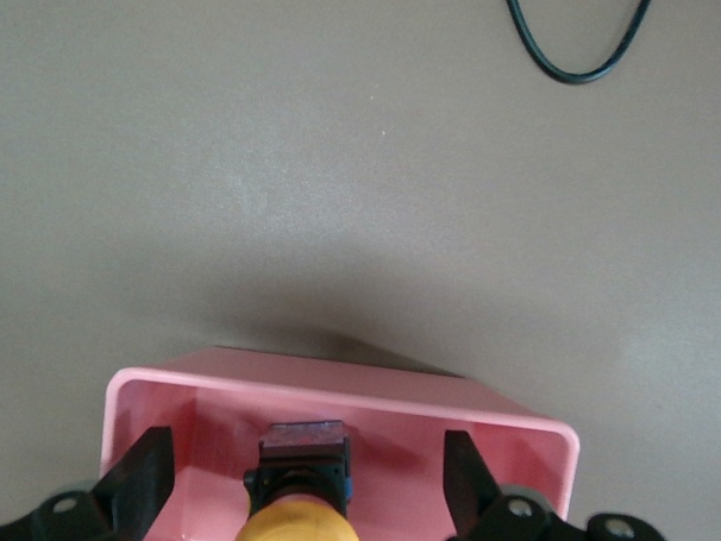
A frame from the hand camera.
Which way, and how far, should the hand shift sideways to be centered on the pink bin at (352,397)? Answer in a sentence.
The horizontal offset in the image from the tool tip to the pink bin at (352,397) is 1.4 centimetres to the right.
Exercise: find the lateral displacement from the fingertips to the orange-yellow button at (295,528). Answer in a sentence.
I need to move sideways to line up with the orange-yellow button at (295,528), and the move is 0.3 centimetres to the left.
Point the gripper at the pink bin at (352,397): going by the camera picture, up or down? Answer in a sentence.
In image space, the end effector points at the pink bin at (352,397) after moving up.
